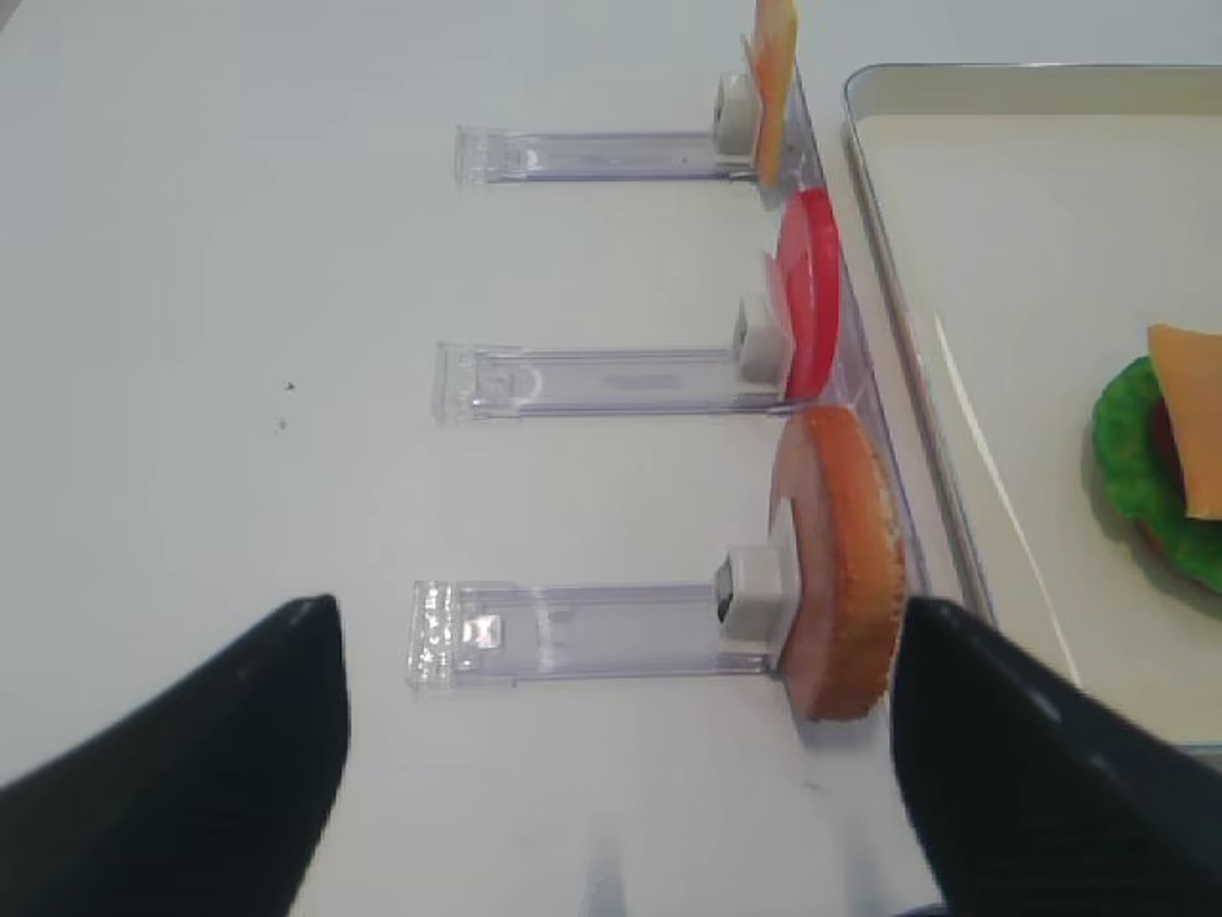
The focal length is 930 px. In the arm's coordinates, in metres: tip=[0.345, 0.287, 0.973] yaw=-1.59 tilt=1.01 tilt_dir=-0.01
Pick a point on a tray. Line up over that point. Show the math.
Tray: pixel (1041, 199)
Spot straight below the gripper: (626, 908)
Offset right in the picture: about 0.213 m
Offset up in the picture: about 0.316 m
Picture right, in the arm's axes = (cos(yaw), sin(yaw)) = (cos(-1.59), sin(-1.59)) = (-0.019, -1.000)
Picture up, in the arm's axes = (-sin(yaw), cos(yaw)) = (1.000, -0.019)
Move = offset right * picture right + offset up * picture up = 0.213 * (-0.019, -1.000) + 0.316 * (1.000, -0.019) = (0.312, -0.219) m
Goal = tip + move = (0.345, 0.287) + (0.312, -0.219) = (0.657, 0.068) m
Distance to move = sqrt(0.312^2 + (-0.219)^2) = 0.381 m
Lined up to begin with (within 0.02 m)? 0.381 >= 0.02, so no
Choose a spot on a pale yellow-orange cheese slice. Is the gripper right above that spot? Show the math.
Pale yellow-orange cheese slice: pixel (1186, 358)
Spot straight below the gripper: (626, 908)
Offset right in the picture: about 0.210 m
Offset up in the picture: about 0.173 m
Picture right, in the arm's axes = (cos(yaw), sin(yaw)) = (cos(-1.59), sin(-1.59)) = (-0.019, -1.000)
Picture up, in the arm's axes = (-sin(yaw), cos(yaw)) = (1.000, -0.019)
Move = offset right * picture right + offset up * picture up = 0.210 * (-0.019, -1.000) + 0.173 * (1.000, -0.019) = (0.169, -0.213) m
Goal = tip + move = (0.345, 0.287) + (0.169, -0.213) = (0.514, 0.074) m
Distance to move = sqrt(0.169^2 + (-0.213)^2) = 0.272 m
Lined up (within 0.02 m)? 0.272 >= 0.02, so no
